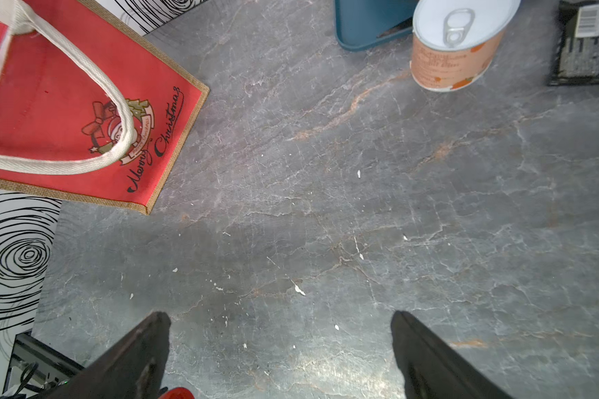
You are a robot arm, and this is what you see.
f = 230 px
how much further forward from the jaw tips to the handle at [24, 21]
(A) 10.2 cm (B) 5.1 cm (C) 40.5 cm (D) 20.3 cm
D
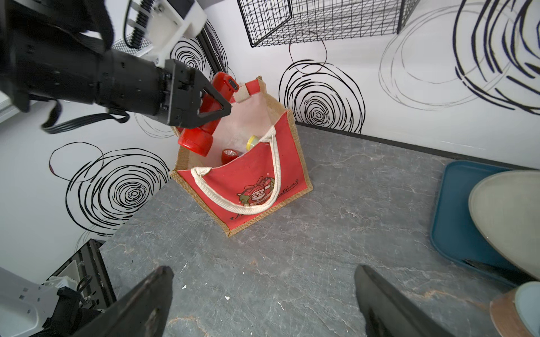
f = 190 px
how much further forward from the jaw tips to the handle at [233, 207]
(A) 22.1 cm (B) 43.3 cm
A
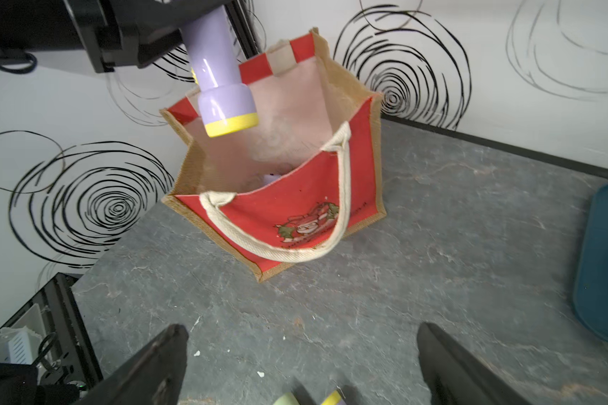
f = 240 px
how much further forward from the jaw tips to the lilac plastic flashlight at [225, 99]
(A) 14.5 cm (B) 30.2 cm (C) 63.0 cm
A
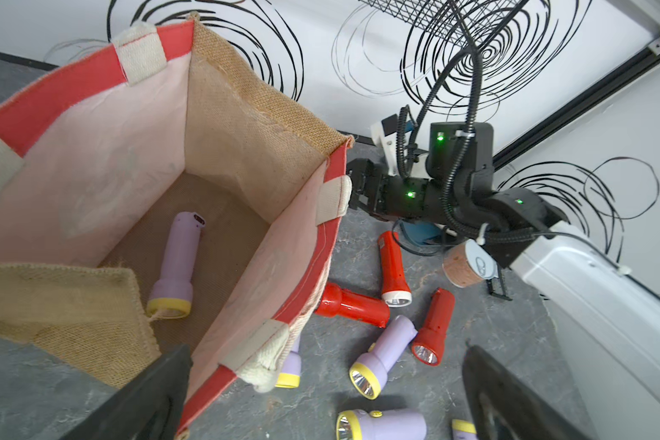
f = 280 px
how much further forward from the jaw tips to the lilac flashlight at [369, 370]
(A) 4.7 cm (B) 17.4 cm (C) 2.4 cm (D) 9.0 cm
B
